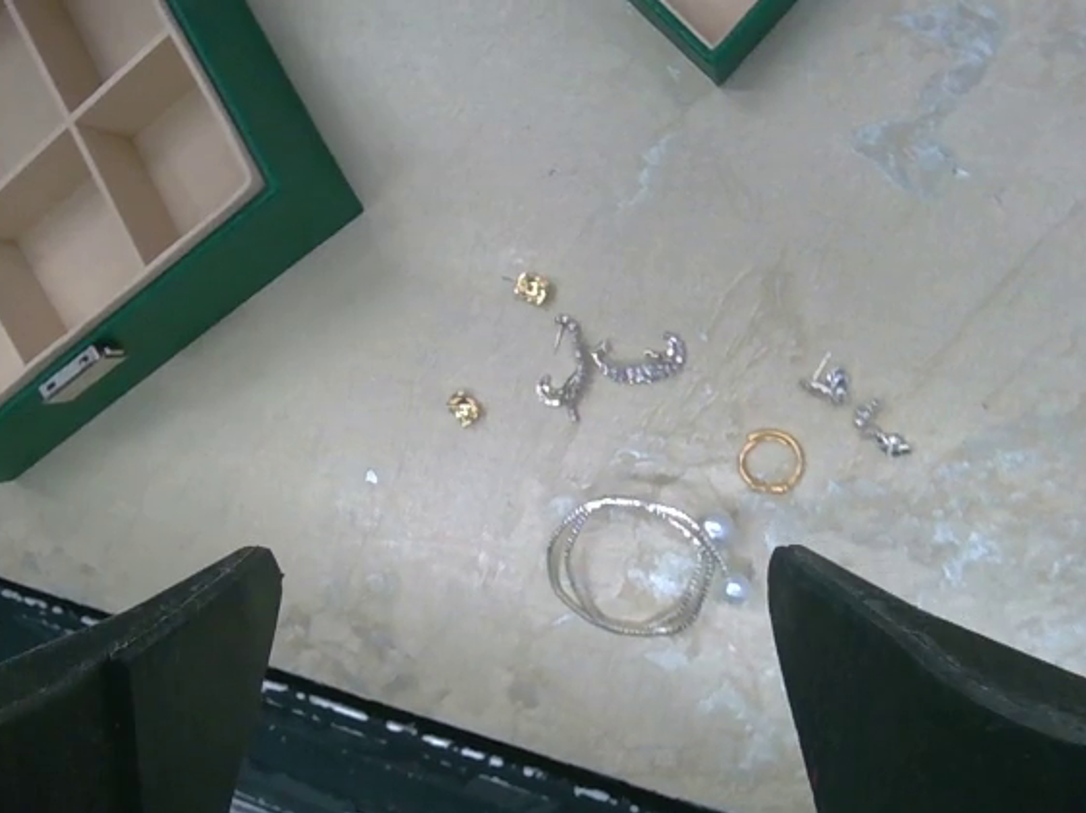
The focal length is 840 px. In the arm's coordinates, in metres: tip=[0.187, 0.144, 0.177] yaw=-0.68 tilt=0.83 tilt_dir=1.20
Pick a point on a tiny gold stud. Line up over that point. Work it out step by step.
Tiny gold stud: pixel (464, 406)
Spot straight below the gripper: (668, 466)
Offset right in the picture ~ -0.079 m
Offset up in the picture ~ 0.021 m
Picture right, in the arm's axes = (cos(yaw), sin(yaw)) = (cos(-0.68), sin(-0.68)) = (0.778, -0.629)
Picture up, in the arm's axes = (-sin(yaw), cos(yaw)) = (0.629, 0.778)
Move = offset right * picture right + offset up * picture up = -0.079 * (0.778, -0.629) + 0.021 * (0.629, 0.778) = (-0.048, 0.066) m
New position = tip + move = (0.187, 0.144) + (-0.048, 0.066) = (0.139, 0.210) m
Length of the move = sqrt((-0.048)**2 + 0.066**2) = 0.082 m
Lined up before the move (within 0.02 m)? 0.082 >= 0.02, so no
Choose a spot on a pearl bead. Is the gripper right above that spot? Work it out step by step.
Pearl bead: pixel (715, 522)
Spot straight below the gripper: (668, 466)
Offset right in the picture ~ 0.018 m
Offset up in the picture ~ -0.018 m
Picture right, in the arm's axes = (cos(yaw), sin(yaw)) = (cos(-0.68), sin(-0.68)) = (0.778, -0.629)
Picture up, in the arm's axes = (-sin(yaw), cos(yaw)) = (0.629, 0.778)
Move = offset right * picture right + offset up * picture up = 0.018 * (0.778, -0.629) + (-0.018) * (0.629, 0.778) = (0.003, -0.025) m
New position = tip + move = (0.187, 0.144) + (0.003, -0.025) = (0.190, 0.119) m
Length of the move = sqrt(0.003**2 + (-0.025)**2) = 0.025 m
Lined up (within 0.02 m)? 0.025 >= 0.02, so no
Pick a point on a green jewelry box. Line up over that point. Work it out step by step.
Green jewelry box: pixel (28, 178)
Spot straight below the gripper: (668, 466)
Offset right in the picture ~ -0.255 m
Offset up in the picture ~ 0.113 m
Picture right, in the arm's axes = (cos(yaw), sin(yaw)) = (cos(-0.68), sin(-0.68)) = (0.778, -0.629)
Picture up, in the arm's axes = (-sin(yaw), cos(yaw)) = (0.629, 0.778)
Move = offset right * picture right + offset up * picture up = -0.255 * (0.778, -0.629) + 0.113 * (0.629, 0.778) = (-0.127, 0.248) m
New position = tip + move = (0.187, 0.144) + (-0.127, 0.248) = (0.060, 0.392) m
Length of the move = sqrt((-0.127)**2 + 0.248**2) = 0.279 m
Lined up before the move (within 0.02 m)? 0.279 >= 0.02, so no
